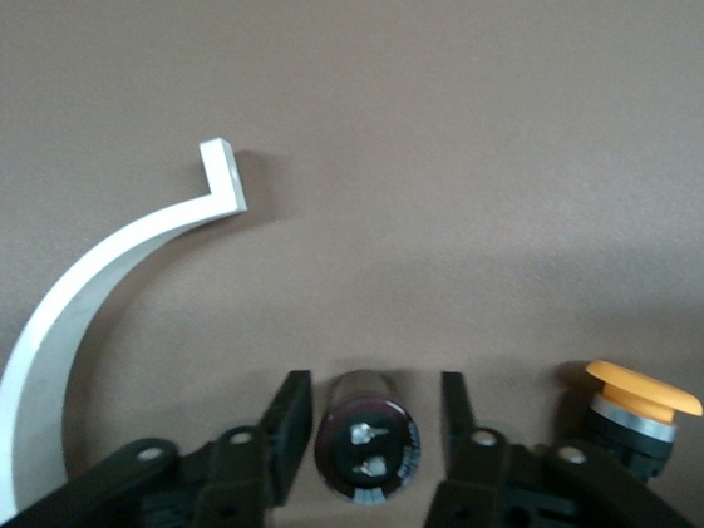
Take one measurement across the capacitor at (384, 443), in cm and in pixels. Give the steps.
True size: about 2.9 cm
Edges: (321, 423), (419, 454)
Apparent size = sqrt((419 - 321)^2 + (454 - 423)^2) = 103 px
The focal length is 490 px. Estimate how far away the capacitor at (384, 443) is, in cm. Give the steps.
Distance from the camera = focal length * true size / apparent size = 490 * 2.9 / 103 = 13.8 cm
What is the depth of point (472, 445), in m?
0.114
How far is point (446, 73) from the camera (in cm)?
19.6
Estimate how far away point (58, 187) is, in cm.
17.5
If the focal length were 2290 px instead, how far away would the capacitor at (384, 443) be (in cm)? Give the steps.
Distance from the camera = focal length * true size / apparent size = 2290 * 2.9 / 103 = 64.5 cm
